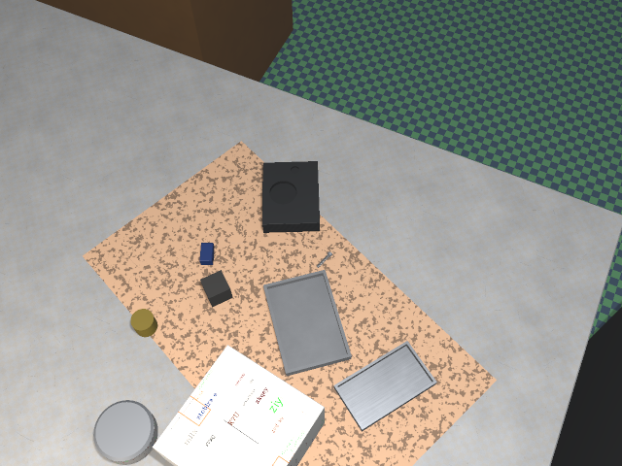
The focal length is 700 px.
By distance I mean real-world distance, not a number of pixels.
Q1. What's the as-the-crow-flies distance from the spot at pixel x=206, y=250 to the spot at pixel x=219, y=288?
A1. 82 mm.

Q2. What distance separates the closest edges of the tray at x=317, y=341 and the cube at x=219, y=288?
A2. 51 mm.

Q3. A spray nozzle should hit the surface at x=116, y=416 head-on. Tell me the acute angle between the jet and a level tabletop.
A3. 90°.

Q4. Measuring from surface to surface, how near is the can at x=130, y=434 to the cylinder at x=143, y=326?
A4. 106 mm.

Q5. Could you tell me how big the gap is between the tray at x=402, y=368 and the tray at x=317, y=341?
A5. 23 mm.

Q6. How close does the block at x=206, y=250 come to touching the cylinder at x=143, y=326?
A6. 113 mm.

